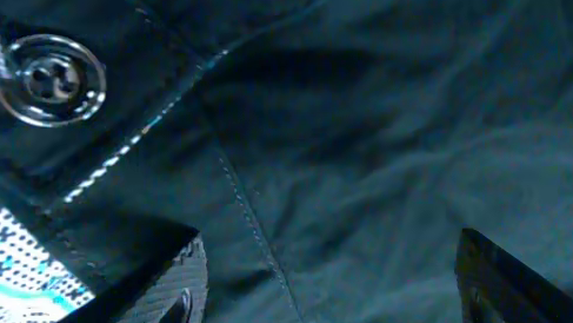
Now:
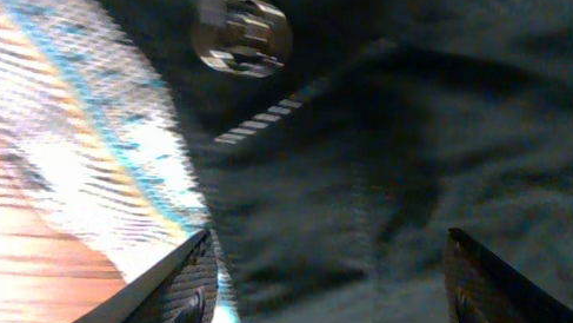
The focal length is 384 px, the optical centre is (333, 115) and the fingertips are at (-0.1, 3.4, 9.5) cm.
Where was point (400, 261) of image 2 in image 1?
[301, 250]
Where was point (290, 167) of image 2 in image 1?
[158, 199]
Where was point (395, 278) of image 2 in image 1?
[302, 268]
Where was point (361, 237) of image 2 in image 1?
[258, 240]
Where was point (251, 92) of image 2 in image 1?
[88, 138]
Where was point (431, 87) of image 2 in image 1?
[285, 86]
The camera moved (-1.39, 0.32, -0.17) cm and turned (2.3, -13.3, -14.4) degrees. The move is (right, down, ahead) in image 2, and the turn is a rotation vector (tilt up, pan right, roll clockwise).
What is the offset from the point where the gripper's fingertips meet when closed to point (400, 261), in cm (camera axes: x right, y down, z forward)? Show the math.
Match in image 1: (301, 250)
Lens distortion: small
With the camera's turn undone = (301, 250) rotated by (-2.3, 13.3, 14.4) degrees = (355, 266)
Parallax in x = 355 - 400 = -45 px
Pixels from centre = 355 - 333 = 22 px
Depth = (focal length * move right - pixels from centre * move ahead) / parallax = (384 * (-1.39) - 22 * (-0.17)) / (-45) = (-533.76 - (-3.74)) / (-45) = -530.02 / (-45) = 11.8 cm
Right of the camera = (x - centre x) * depth / focal length = (400 - 333) * 11.8 / 384 = 2.1 cm
Down from the camera = (y - centre y) * depth / focal length = (261 - 115) * 11.8 / 384 = 4.5 cm
Offset = (right, down, depth) - fingertips = (2.1, 4.5, 11.8) - (-0.1, 3.4, 9.5) = (2.2, 1.1, 2.3) cm
Between the fingers? no
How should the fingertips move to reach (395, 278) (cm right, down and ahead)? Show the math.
Match in image 1: (302, 268)
Lens distortion: small
With the camera's turn undone = (302, 268) rotated by (-2.3, 13.3, 14.4) degrees = (351, 284)
Parallax in x = 351 - 395 = -44 px
Pixels from centre = 351 - 333 = 18 px
Depth = (focal length * move right - pixels from centre * move ahead) / parallax = (384 * (-1.39) - 18 * (-0.17)) / (-44) = (-533.76 - (-3.06)) / (-44) = -530.7 / (-44) = 12.1 cm
Right of the camera = (x - centre x) * depth / focal length = (395 - 333) * 12.1 / 384 = 2.0 cm
Down from the camera = (y - centre y) * depth / focal length = (278 - 115) * 12.1 / 384 = 5.1 cm
Offset = (right, down, depth) - fingertips = (2.0, 5.1, 12.1) - (-0.1, 3.4, 9.5) = (2.1, 1.7, 2.6) cm
Between the fingers? no
